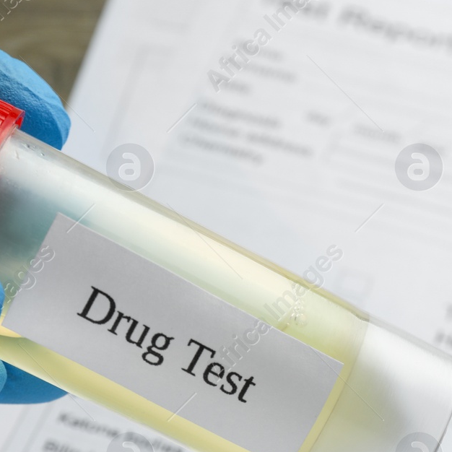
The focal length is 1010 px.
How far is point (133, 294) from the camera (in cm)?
14.8
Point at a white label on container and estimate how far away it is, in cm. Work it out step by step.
Position in the image: (174, 343)
Edge pixels: (40, 271), (317, 417)
Apparent size = sqrt((317 - 40)**2 + (417 - 271)**2) = 313 px
Actual size ~ 4.7 cm
Distance from the camera = focal length * actual size / apparent size = 1010 * 4.7 / 313 = 15.2 cm
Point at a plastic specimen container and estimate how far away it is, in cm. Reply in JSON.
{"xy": [169, 315], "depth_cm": 14.9}
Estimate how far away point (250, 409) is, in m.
0.15
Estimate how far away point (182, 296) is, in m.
0.15
